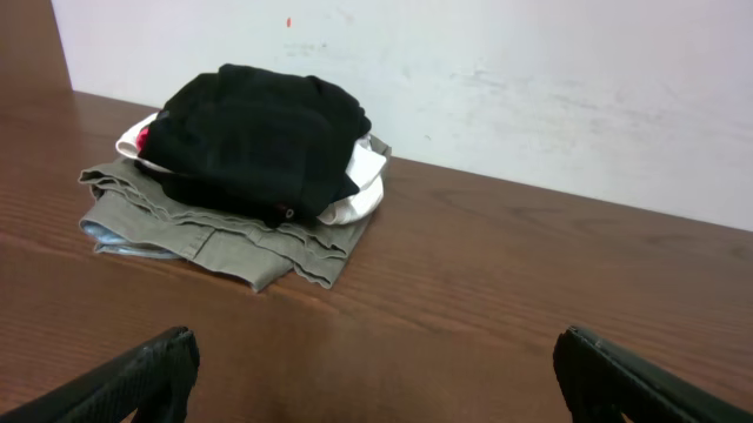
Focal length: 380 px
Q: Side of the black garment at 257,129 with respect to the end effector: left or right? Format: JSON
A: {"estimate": "left"}
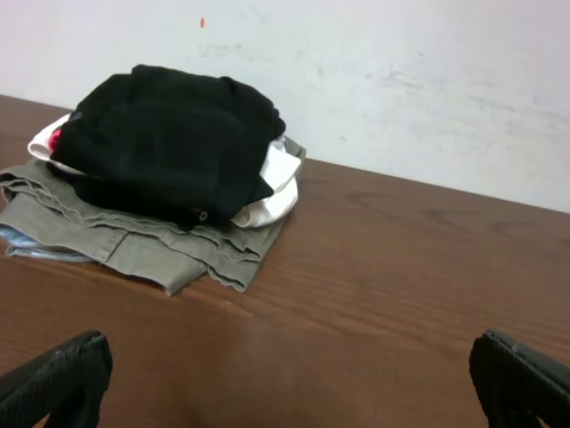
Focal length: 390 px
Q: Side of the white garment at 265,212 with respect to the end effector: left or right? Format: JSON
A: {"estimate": "left"}
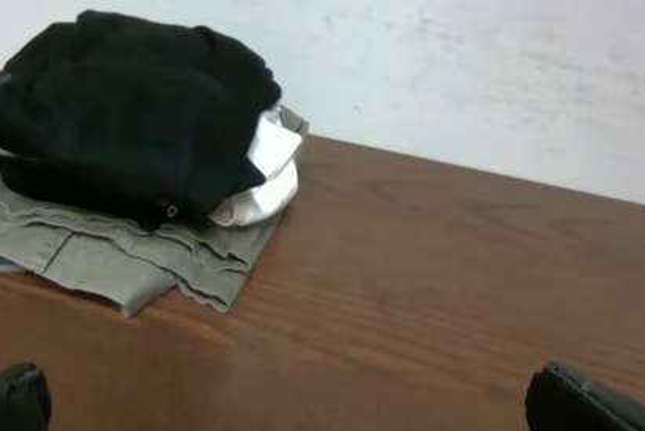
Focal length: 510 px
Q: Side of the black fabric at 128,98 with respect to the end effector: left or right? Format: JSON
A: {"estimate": "left"}
